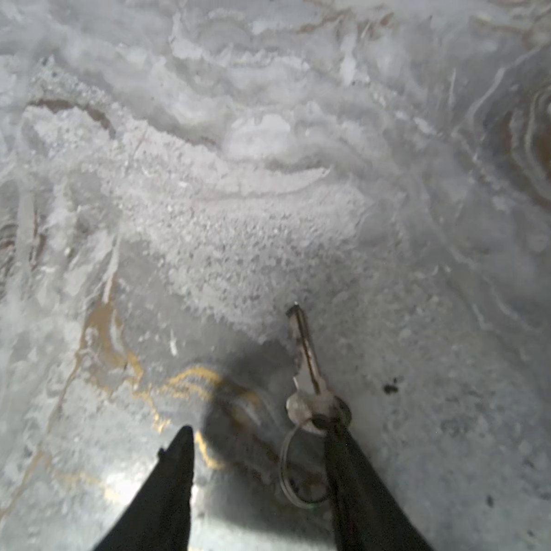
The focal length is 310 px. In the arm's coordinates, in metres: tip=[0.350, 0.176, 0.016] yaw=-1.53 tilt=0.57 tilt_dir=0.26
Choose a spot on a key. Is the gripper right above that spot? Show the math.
Key: at (315, 400)
Spot straight below the gripper: (260, 431)
Gap right in the picture ≈ 0.018 m
Gap up in the picture ≈ 0.010 m
Picture right, in the arm's axes = (cos(yaw), sin(yaw)) = (cos(-1.53), sin(-1.53)) = (0.041, -0.999)
Picture up, in the arm's axes = (-sin(yaw), cos(yaw)) = (0.999, 0.041)
Move = gap right × picture right + gap up × picture up = 0.018 × (0.041, -0.999) + 0.010 × (0.999, 0.041) = (0.011, -0.018) m
Goal = tip + move = (0.350, 0.176) + (0.011, -0.018) = (0.361, 0.158) m
Length of the move = √(0.011² + (-0.018)²) = 0.021 m
Lined up (within 0.02 m)? 0.021 ≥ 0.02, so no
